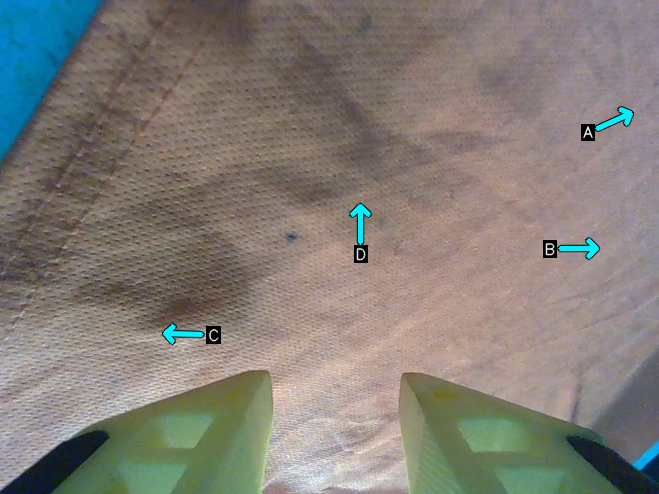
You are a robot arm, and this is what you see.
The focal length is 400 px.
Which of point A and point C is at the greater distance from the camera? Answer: point A
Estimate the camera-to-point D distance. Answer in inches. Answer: about 4.2 inches
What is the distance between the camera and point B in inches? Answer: about 7.0 inches
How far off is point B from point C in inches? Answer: about 7.1 inches
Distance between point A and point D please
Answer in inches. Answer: about 4.3 inches
